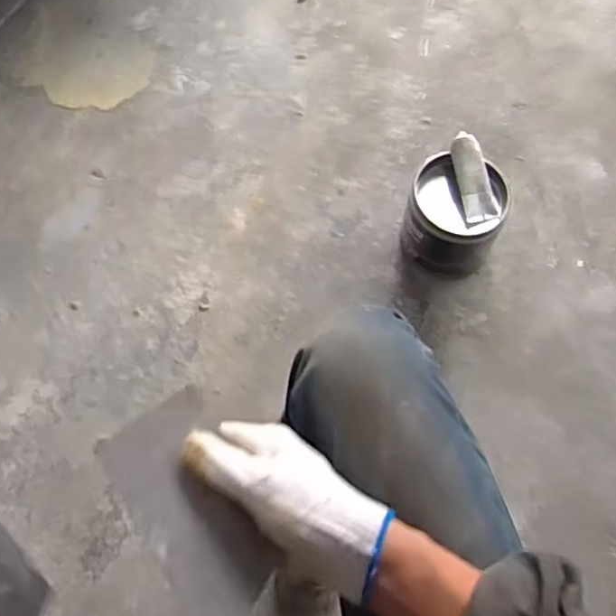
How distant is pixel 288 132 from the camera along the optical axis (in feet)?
3.747

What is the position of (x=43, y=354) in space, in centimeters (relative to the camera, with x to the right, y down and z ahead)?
(-41.5, 6.1, 103.0)

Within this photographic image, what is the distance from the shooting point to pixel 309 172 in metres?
1.129

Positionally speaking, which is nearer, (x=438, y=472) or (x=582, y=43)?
(x=438, y=472)

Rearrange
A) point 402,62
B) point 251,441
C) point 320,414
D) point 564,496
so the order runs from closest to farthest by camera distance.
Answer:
point 251,441, point 320,414, point 564,496, point 402,62

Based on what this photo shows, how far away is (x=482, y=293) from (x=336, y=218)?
0.282 meters

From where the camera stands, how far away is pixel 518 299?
40.52 inches

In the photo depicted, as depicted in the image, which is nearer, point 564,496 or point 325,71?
point 564,496

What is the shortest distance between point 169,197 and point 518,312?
64.1 centimetres

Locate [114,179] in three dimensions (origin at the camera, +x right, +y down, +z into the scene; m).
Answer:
(-0.354, -0.242, 1.119)

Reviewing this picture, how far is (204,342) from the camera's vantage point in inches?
40.35

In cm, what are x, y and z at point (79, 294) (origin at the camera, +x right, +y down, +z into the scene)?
(-37.9, -3.2, 106.0)

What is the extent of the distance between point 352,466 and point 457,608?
0.376 ft

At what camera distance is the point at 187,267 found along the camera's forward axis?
106.4 centimetres

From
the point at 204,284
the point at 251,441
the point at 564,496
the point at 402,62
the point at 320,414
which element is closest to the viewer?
the point at 251,441

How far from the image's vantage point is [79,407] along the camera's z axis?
3.298 feet

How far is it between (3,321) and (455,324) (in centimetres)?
73.8

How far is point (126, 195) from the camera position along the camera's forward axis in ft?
3.624

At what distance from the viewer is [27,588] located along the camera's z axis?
0.405 meters

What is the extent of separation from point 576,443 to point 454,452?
0.551m

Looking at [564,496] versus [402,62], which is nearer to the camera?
[564,496]

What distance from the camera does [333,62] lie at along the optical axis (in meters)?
1.216

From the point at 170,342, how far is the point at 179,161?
1.128 ft
